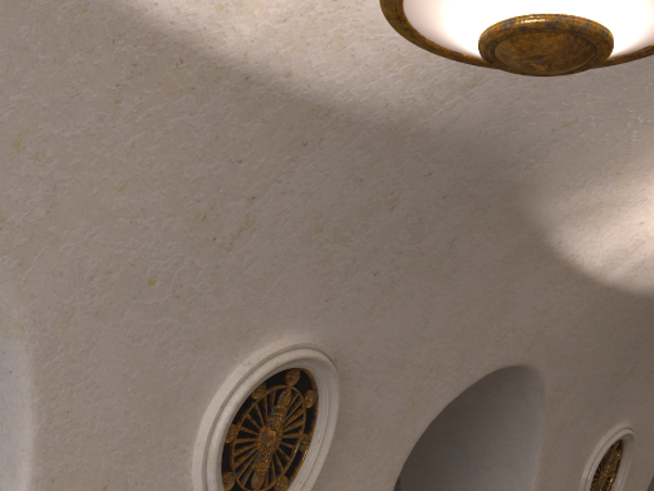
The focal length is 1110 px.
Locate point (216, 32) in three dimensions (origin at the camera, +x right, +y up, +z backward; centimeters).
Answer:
(-43, 83, -444)

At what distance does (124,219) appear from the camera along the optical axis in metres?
4.89

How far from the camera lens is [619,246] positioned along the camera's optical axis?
8.03 meters

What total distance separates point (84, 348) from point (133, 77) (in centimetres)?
134

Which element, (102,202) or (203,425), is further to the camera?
(203,425)

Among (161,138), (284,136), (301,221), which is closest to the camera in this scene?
(161,138)

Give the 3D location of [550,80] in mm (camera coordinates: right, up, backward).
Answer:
(1122, 823, -5607)

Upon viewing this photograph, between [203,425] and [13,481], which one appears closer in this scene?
[13,481]

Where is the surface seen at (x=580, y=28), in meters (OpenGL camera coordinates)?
(0.72, 0.61, -3.16)

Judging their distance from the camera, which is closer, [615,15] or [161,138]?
[615,15]

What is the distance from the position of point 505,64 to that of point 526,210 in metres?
3.57

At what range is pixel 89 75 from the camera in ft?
14.1

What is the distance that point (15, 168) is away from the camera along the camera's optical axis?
172 inches

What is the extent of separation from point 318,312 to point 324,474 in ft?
4.10

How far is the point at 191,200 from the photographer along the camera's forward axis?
5.09 metres

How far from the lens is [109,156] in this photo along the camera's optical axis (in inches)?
182

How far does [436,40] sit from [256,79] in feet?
4.38

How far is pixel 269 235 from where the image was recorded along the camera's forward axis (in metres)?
5.61

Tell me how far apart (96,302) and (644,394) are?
7639 mm

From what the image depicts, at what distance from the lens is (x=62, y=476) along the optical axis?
513cm

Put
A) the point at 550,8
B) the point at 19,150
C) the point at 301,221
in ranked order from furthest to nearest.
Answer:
the point at 301,221 > the point at 19,150 > the point at 550,8

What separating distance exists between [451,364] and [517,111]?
99.1 inches

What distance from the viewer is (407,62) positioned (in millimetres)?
5104
